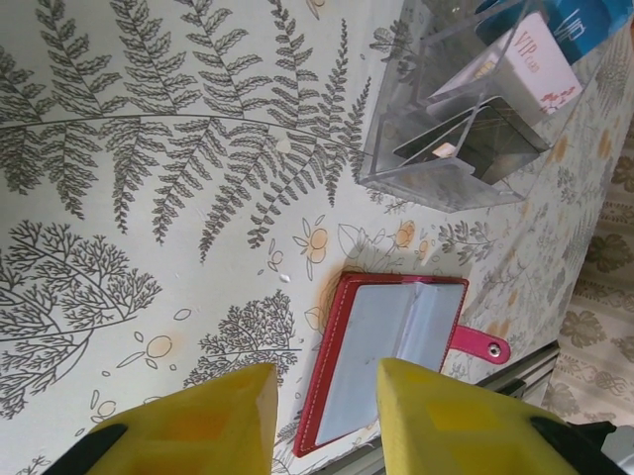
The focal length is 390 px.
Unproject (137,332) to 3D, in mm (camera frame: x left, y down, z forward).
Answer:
(63, 32, 132)

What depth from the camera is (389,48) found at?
0.594ft

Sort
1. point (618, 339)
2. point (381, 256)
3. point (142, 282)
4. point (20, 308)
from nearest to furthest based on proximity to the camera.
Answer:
point (20, 308) → point (142, 282) → point (381, 256) → point (618, 339)

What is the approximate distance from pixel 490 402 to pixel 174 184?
10.9 cm

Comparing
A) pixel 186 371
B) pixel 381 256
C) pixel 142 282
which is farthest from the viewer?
pixel 381 256

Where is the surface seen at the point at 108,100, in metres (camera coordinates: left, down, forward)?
(0.060, -0.039, 0.108)

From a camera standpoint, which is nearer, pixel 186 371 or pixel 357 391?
pixel 186 371

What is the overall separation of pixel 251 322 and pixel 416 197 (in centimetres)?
11.6

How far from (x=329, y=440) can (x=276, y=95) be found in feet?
0.617

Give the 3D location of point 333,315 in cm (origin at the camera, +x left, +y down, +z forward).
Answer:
(-0.7, 3.9, 19.5)

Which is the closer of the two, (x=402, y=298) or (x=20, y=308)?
(x=20, y=308)

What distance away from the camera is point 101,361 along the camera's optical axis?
0.126 m

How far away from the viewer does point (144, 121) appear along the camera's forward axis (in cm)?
11.6

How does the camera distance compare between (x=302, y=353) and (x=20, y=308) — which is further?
(x=302, y=353)

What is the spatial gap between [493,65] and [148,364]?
184 millimetres

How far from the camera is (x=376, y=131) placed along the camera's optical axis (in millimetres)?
187

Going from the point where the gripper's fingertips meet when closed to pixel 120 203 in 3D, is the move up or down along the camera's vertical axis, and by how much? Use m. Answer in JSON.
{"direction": "up", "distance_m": 0.045}

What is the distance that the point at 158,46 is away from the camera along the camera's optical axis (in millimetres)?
113

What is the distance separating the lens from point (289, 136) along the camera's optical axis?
15.5 centimetres

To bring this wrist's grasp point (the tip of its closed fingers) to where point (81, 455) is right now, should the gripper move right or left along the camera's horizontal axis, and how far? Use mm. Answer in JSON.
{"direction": "left", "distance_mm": 37}

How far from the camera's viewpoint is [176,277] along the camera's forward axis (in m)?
0.137

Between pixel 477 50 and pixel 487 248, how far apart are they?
201 mm

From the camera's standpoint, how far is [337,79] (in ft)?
0.538

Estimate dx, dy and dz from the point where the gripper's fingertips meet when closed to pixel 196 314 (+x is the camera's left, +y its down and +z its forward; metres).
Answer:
(0.049, -0.005, 0.053)

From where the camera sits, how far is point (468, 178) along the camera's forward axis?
18.3cm

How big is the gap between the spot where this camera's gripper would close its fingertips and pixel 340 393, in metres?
0.132

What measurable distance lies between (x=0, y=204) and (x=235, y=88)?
0.252ft
